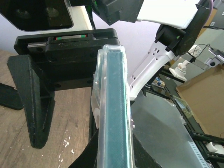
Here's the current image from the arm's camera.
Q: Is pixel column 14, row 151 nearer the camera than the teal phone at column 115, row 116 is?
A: No
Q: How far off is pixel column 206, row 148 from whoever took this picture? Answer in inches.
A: About 27.4 in
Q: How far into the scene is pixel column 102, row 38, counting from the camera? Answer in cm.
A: About 14.2 cm
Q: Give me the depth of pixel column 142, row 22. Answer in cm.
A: About 63.6 cm
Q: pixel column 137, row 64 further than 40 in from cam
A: No
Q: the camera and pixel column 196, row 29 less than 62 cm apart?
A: Yes
